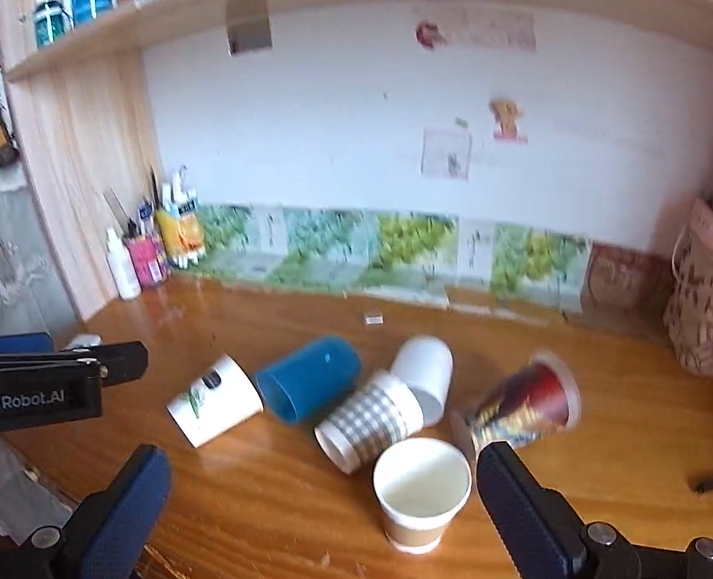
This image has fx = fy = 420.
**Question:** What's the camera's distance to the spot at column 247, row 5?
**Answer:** About 43.0 centimeters.

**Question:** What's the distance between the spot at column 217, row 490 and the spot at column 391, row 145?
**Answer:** About 51.5 centimeters.

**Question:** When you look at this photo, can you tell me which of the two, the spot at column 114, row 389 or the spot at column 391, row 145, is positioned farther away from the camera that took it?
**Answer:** The spot at column 391, row 145.

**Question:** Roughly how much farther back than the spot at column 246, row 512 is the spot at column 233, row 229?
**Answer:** About 44.9 centimeters.

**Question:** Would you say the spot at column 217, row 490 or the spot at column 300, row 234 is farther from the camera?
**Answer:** The spot at column 300, row 234.

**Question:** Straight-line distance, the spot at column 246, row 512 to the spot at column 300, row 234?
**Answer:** About 50.5 centimeters.

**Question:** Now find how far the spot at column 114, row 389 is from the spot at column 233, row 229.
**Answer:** About 40.2 centimeters.

